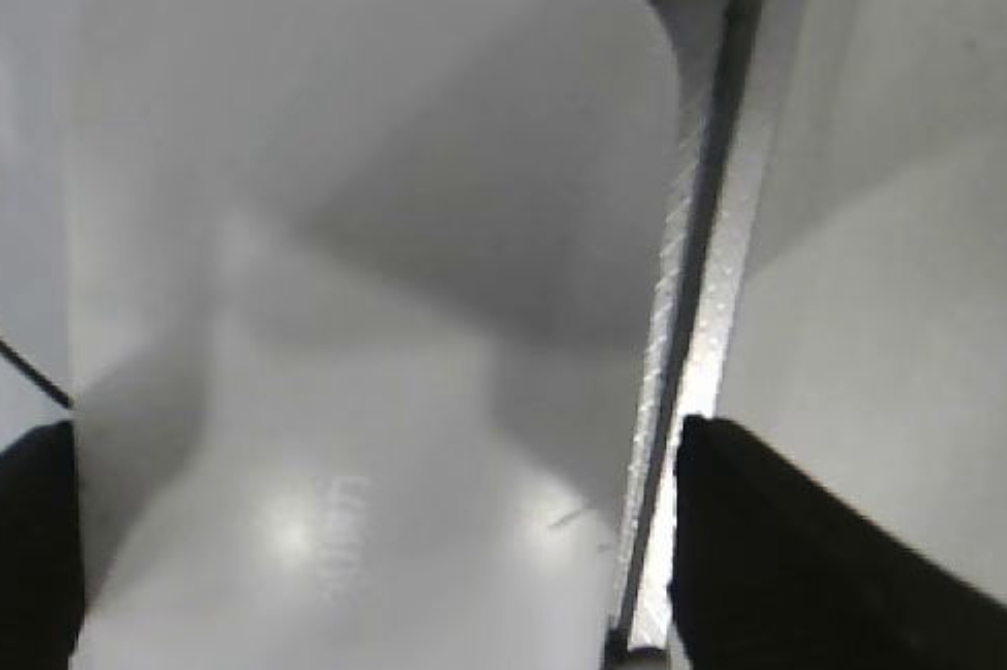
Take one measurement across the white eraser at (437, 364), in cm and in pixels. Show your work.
True span ≈ 6.0 cm
Opposite edges: (73, 364), (638, 364)
Span in pixels = 638 − 73 = 565 px
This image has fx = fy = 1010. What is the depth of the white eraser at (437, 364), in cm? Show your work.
Depth = focal length × true span ÷ span in pixels = 1010 × 6.0 ÷ 565 = 10.7 cm
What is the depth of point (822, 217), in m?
0.138
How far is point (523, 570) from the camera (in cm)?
11.3
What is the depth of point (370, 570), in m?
0.113
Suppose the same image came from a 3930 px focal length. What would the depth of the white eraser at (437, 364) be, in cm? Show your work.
Depth = focal length × true span ÷ span in pixels = 3930 × 6.0 ÷ 565 = 41.7 cm
